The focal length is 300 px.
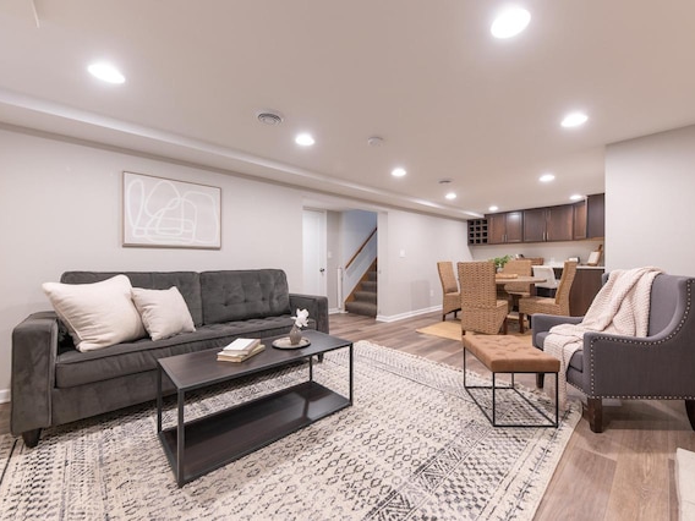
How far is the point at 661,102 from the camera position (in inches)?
79.3

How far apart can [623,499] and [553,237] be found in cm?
564

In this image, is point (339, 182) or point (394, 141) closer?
point (394, 141)

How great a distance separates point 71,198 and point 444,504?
3.45 meters

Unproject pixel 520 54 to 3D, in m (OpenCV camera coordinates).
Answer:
(0.95, -1.13, 1.59)

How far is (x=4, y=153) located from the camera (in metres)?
2.37

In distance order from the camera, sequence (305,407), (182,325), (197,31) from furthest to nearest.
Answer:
1. (182,325)
2. (305,407)
3. (197,31)

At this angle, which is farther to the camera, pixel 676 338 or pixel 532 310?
pixel 532 310

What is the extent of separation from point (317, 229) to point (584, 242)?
540 cm

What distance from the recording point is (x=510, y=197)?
5148 millimetres

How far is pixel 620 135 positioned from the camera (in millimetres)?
2565

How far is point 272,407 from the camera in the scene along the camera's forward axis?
6.78 feet

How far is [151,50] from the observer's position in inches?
65.4

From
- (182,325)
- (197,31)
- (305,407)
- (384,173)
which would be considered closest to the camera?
(197,31)

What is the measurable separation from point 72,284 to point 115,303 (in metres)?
0.48

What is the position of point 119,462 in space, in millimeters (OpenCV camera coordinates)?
(-1198, 1070, 1615)

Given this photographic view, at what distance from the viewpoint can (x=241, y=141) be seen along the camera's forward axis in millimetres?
2846

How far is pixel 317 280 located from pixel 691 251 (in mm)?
4925

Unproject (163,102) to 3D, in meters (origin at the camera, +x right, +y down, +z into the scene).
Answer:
(-1.31, -1.14, 2.19)

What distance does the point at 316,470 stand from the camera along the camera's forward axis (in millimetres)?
1523

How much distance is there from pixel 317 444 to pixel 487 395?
140cm

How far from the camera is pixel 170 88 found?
202 centimetres
